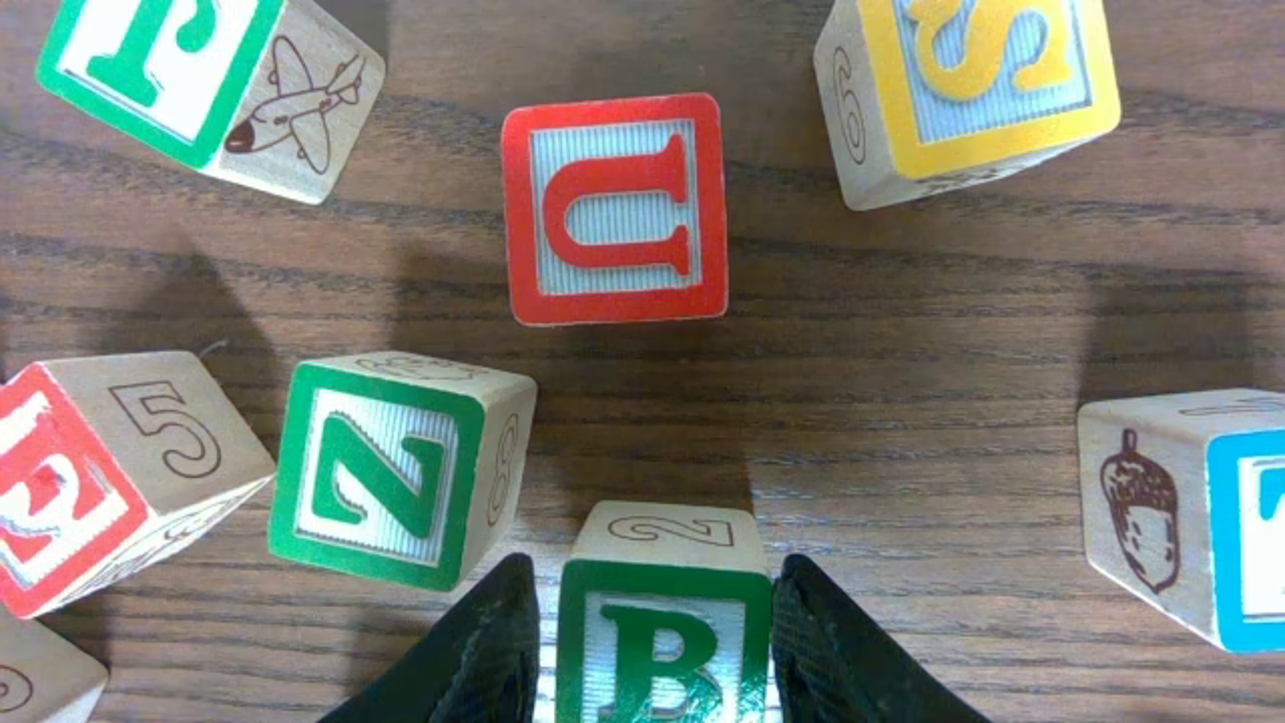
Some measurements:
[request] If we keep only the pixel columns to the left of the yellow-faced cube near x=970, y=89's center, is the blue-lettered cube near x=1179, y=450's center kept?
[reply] No
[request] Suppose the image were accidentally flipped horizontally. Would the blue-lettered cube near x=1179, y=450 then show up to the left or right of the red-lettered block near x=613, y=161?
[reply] Left
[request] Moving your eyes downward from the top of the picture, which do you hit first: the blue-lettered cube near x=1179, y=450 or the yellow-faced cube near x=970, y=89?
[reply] The yellow-faced cube
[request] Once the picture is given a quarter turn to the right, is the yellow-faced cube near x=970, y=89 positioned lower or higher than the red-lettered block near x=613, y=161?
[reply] Lower
